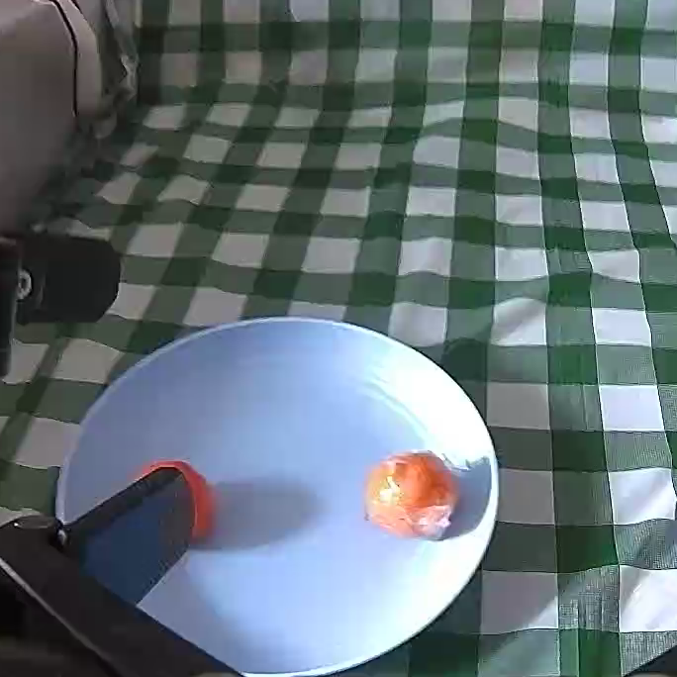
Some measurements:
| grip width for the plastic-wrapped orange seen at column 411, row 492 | 3.8 cm |
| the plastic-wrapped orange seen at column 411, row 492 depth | 29.1 cm |
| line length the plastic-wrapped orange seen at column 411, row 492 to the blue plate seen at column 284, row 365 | 10.9 cm |
